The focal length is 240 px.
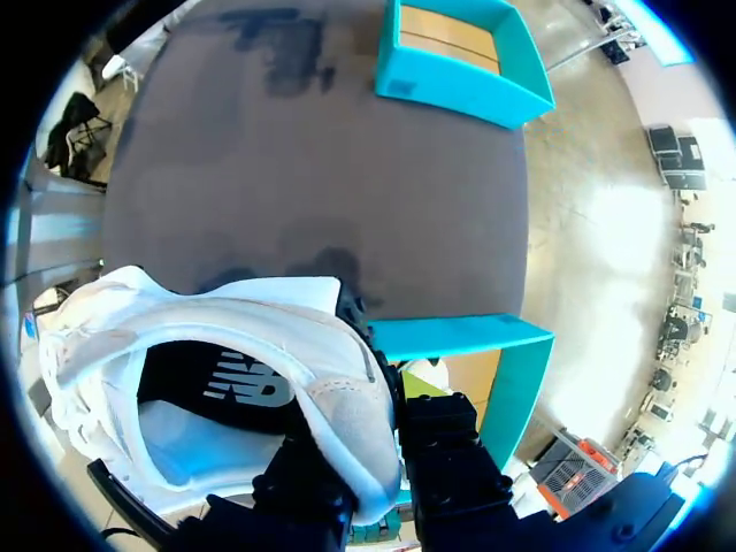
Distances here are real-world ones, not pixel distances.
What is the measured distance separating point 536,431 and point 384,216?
2.72 m

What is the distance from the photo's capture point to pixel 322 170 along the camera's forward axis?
35.0cm

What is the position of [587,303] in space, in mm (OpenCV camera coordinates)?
(1858, 185, 1640)

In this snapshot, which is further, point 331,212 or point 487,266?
point 487,266

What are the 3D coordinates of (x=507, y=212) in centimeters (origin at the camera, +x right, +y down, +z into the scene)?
(24.6, -14.1, 42.4)

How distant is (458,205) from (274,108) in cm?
37.6

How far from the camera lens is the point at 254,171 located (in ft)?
1.07

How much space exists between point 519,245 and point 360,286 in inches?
13.03

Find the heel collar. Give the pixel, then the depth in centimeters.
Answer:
(346,427), 6.2 centimeters

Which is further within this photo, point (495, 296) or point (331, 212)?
point (495, 296)

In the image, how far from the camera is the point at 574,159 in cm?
136.4

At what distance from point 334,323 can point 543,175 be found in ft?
6.00

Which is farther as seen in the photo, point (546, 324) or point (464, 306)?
point (546, 324)

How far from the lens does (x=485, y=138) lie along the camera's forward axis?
39.1cm

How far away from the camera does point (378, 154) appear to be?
0.36 m

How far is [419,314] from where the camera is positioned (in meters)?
0.42

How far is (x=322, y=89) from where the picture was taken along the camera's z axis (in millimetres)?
319

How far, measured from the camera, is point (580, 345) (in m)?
1.72

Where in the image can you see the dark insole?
(220, 385)
